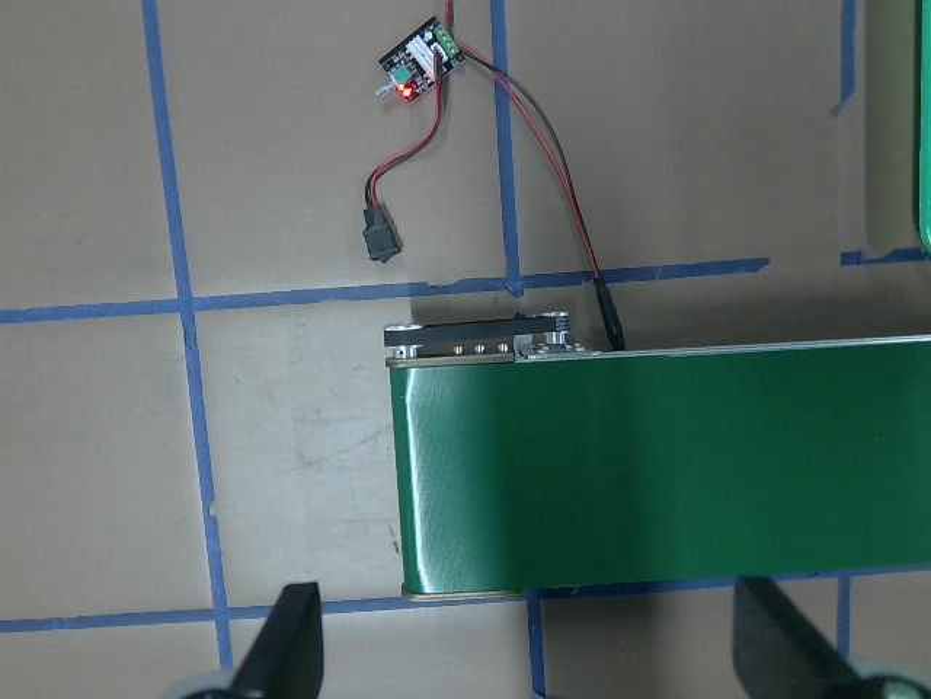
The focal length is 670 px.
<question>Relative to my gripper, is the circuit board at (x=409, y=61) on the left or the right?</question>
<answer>Left</answer>
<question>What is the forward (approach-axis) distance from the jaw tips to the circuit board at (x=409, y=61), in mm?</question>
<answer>332 mm</answer>
